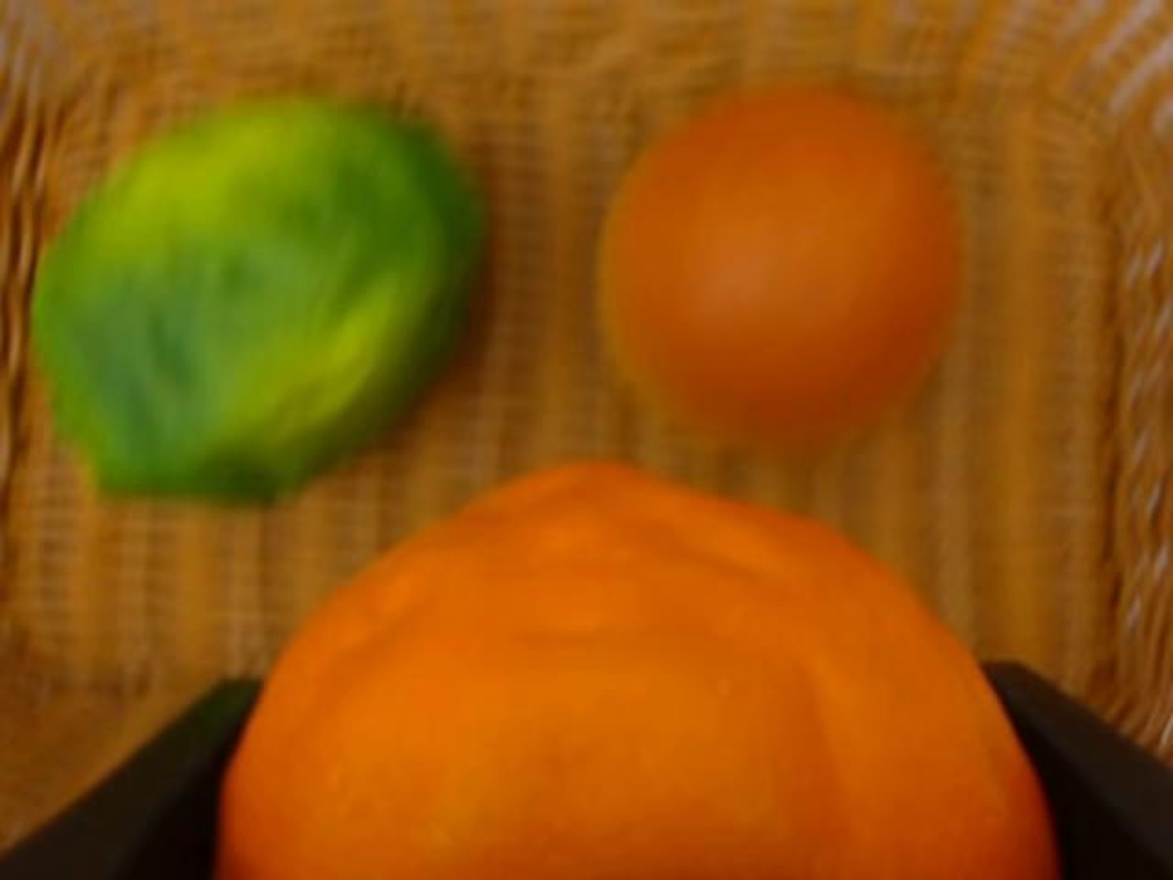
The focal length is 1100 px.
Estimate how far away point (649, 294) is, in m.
0.191
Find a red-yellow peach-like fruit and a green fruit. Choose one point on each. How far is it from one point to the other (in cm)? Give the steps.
Red-yellow peach-like fruit: pixel (779, 257), depth ≈ 17.7 cm
Green fruit: pixel (248, 296), depth ≈ 17.5 cm
Offset in the image plane ≈ 8.4 cm
Depth offset = 17.7 - 17.5 = 0.2 cm
Total distance = √(offset in the image plane² + depth offset²) = √(8.4² + 0.2²) = 8.4 cm
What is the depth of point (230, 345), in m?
0.176
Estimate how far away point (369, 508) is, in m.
0.239
